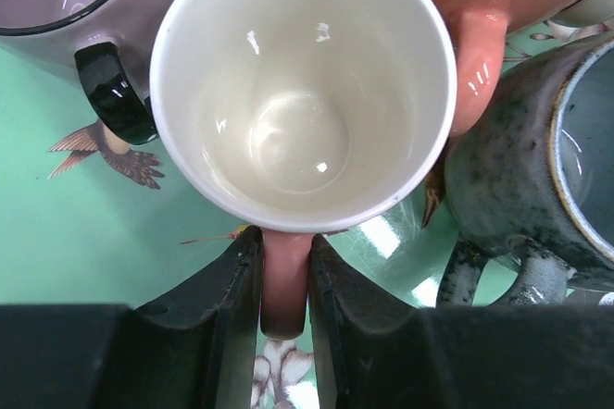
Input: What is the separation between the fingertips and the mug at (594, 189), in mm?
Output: ~154mm
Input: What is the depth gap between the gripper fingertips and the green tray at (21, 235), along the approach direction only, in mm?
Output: ~33mm
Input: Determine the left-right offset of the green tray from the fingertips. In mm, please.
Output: Left: 137mm
